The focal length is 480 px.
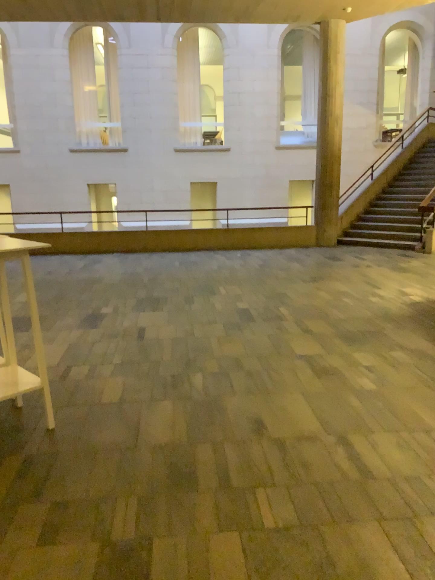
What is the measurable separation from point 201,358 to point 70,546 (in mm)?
2255

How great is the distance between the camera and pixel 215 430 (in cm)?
302

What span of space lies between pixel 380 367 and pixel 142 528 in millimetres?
2481

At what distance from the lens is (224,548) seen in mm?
2061

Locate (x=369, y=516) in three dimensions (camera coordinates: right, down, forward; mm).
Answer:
(703, 1072, 2230)

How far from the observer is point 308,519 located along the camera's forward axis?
2.22m

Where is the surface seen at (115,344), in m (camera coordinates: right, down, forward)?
(-0.95, 0.57, 4.55)

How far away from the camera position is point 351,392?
352 cm

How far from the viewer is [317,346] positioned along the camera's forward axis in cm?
443

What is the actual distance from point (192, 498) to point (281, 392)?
133cm

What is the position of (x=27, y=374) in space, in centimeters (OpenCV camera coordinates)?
(-124, 59, 318)

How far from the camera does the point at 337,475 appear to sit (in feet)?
8.32

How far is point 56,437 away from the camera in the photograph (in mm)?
2955

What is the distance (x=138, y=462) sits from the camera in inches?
106

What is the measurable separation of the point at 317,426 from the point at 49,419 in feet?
5.50

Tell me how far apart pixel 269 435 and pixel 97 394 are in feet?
4.36

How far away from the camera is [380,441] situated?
113 inches
